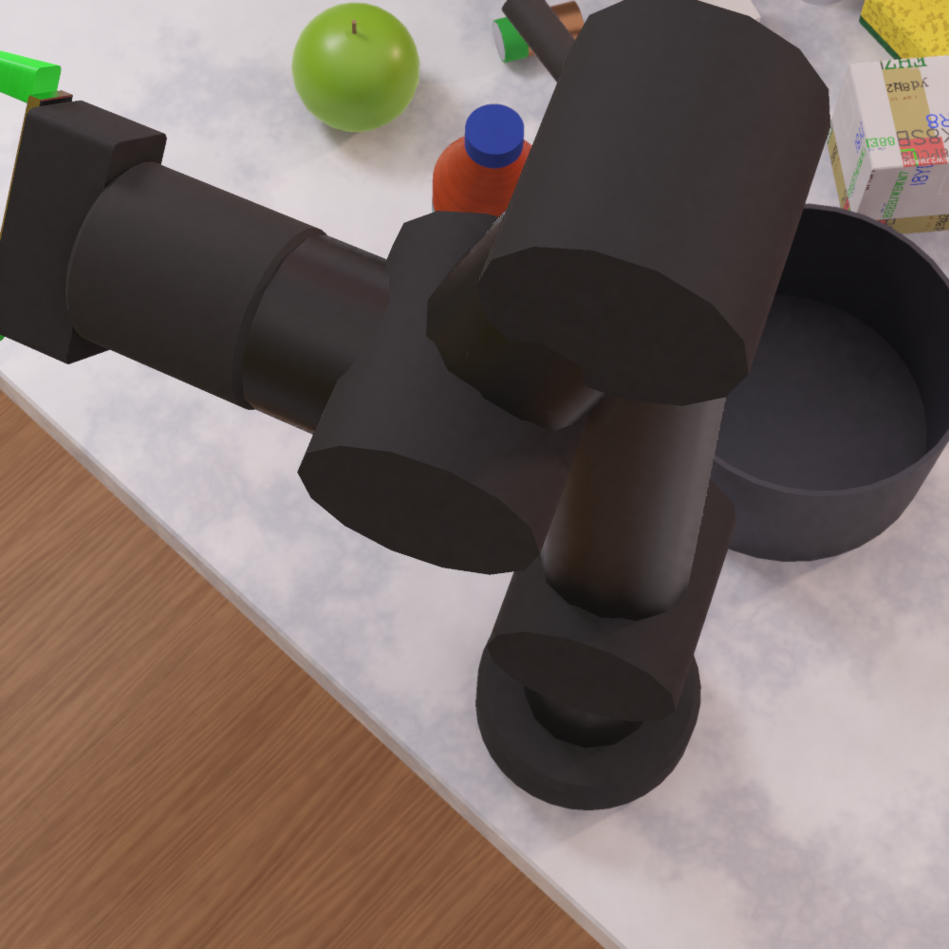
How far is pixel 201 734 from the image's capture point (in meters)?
1.924

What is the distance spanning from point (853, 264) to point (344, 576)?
1.071 feet

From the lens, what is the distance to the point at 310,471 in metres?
0.733

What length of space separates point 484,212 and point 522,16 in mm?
125

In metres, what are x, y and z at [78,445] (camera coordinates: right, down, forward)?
(-0.217, -0.016, 1.185)

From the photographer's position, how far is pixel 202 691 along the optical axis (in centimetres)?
194.0

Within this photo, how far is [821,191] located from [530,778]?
0.405 m

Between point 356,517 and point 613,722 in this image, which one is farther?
point 613,722

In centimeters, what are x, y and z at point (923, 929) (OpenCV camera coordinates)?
(22.6, 22.9, 108.8)

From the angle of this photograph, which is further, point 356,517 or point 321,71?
point 321,71

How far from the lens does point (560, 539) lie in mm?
872

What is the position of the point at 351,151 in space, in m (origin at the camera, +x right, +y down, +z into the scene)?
(-0.072, -0.189, 1.265)

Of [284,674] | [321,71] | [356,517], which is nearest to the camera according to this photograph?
[356,517]

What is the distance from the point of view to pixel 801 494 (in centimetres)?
108.0

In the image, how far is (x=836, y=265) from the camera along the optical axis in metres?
1.190

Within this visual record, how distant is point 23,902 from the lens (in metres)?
1.859

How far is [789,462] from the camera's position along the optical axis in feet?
3.893

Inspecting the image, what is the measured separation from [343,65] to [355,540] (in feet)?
0.884

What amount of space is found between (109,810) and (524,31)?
0.968 metres

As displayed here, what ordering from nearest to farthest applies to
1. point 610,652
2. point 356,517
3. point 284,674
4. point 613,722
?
point 356,517 < point 610,652 < point 613,722 < point 284,674

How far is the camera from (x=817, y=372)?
1.210 meters

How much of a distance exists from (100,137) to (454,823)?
121.6 cm

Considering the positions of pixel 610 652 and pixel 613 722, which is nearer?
pixel 610 652
